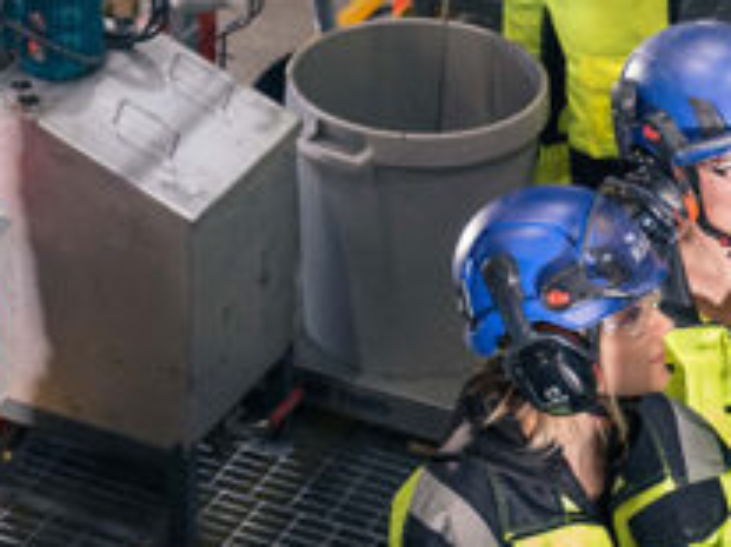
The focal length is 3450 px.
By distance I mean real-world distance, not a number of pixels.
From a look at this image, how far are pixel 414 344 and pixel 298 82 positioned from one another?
0.71 metres

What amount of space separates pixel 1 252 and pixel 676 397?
4.39 feet

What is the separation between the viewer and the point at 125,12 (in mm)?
10029

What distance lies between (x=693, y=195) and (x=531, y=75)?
7.28ft

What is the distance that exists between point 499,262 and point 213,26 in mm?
3152

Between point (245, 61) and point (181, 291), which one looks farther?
point (245, 61)

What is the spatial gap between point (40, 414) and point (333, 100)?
1181 millimetres

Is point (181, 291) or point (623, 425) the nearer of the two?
point (623, 425)

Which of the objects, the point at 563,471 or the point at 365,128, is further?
the point at 365,128

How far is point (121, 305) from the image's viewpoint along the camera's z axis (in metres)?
7.58

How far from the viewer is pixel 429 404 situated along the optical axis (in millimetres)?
8058

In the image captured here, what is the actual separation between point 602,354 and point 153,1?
8.17 ft

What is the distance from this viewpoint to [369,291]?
805cm

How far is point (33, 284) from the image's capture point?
768cm

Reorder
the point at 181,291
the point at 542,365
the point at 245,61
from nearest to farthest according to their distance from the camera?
the point at 542,365
the point at 181,291
the point at 245,61

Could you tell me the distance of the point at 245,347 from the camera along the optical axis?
7780 millimetres

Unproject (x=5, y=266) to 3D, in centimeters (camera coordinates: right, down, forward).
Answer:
(-74, -1, 708)

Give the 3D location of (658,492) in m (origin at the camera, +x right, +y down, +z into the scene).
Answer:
(0.47, 0.35, 5.62)

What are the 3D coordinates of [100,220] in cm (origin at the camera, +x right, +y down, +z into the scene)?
(-58, -12, 752)

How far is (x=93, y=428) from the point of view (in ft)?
25.5

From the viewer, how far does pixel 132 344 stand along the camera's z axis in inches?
299

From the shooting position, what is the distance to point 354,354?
321 inches

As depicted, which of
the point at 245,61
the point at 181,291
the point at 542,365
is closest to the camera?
the point at 542,365
